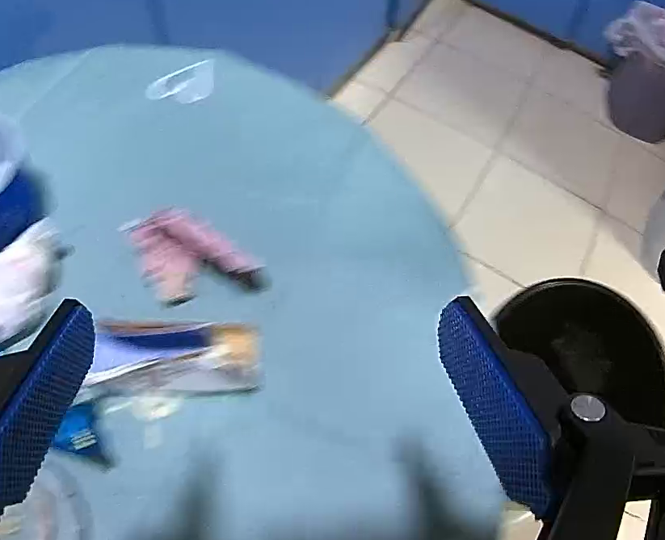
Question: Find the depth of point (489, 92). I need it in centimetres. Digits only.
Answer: 120.5

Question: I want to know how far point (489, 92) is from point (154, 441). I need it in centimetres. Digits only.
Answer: 122.4

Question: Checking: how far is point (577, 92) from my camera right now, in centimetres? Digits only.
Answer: 123.3

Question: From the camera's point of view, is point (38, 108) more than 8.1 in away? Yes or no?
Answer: Yes

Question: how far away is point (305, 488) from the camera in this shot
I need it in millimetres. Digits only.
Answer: 221

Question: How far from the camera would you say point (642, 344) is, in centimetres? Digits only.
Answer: 42.2

